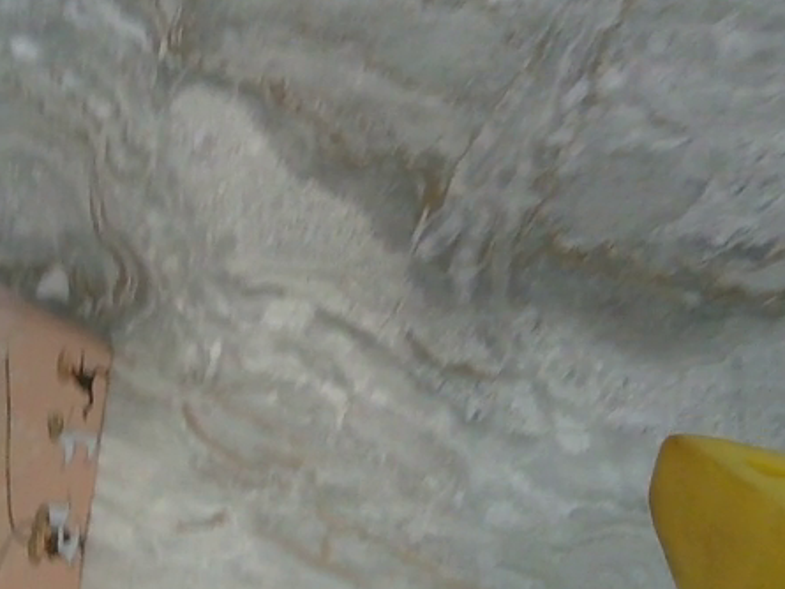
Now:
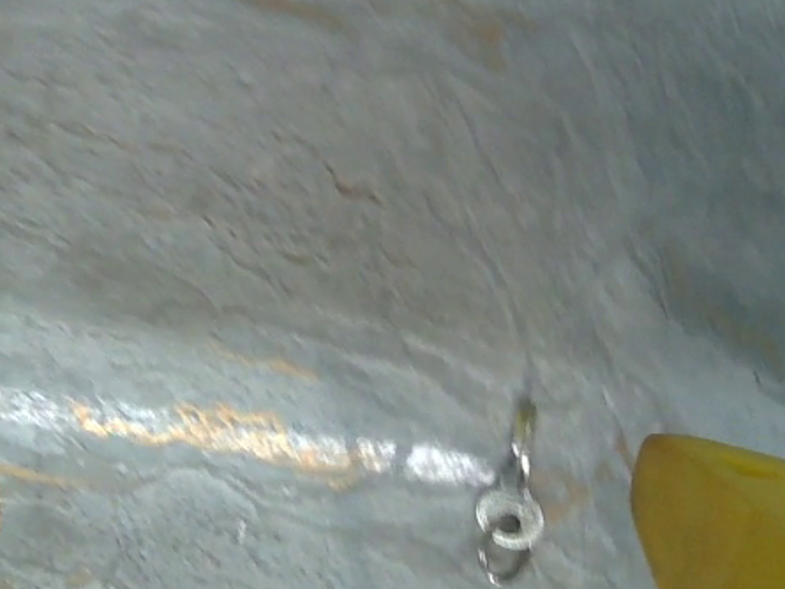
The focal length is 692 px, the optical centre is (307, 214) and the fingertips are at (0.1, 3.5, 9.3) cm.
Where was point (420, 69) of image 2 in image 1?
out of view
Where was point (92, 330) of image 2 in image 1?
out of view
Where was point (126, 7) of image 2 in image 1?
[233, 556]
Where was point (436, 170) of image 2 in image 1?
out of view
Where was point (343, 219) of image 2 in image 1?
out of view
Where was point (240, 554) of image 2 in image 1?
out of view
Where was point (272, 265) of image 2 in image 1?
out of view
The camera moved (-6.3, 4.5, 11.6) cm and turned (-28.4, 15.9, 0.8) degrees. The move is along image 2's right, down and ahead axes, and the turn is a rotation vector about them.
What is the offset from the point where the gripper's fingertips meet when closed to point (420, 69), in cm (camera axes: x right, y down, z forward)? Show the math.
Same point in image 1: out of view, so can't triangulate
Depth by eye ≈ 16.5 cm
Right of the camera = (x − centre x) × depth ÷ focal length = (420 − 307) × 16.5 ÷ 692 = 2.7 cm
Down from the camera = (y − centre y) × depth ÷ focal length = (69 − 214) × 16.5 ÷ 692 = -3.5 cm
Offset = (right, down, depth) − fingertips = (2.7, -3.5, 16.5) − (0.1, 3.5, 9.3) = (2.6, -7.0, 7.2) cm
Between the fingers? no
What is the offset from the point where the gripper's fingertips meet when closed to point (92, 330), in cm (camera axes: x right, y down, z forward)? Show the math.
Same point in image 1: out of view, so can't triangulate
Depth by eye ≈ 17.3 cm
Right of the camera = (x − centre x) × depth ÷ focal length = (92 − 307) × 17.3 ÷ 692 = -5.4 cm
Down from the camera = (y − centre y) × depth ÷ focal length = (330 − 214) × 17.3 ÷ 692 = 2.9 cm
Offset = (right, down, depth) − fingertips = (-5.4, 2.9, 17.3) − (0.1, 3.5, 9.3) = (-5.5, -0.6, 8.0) cm
Between the fingers? no
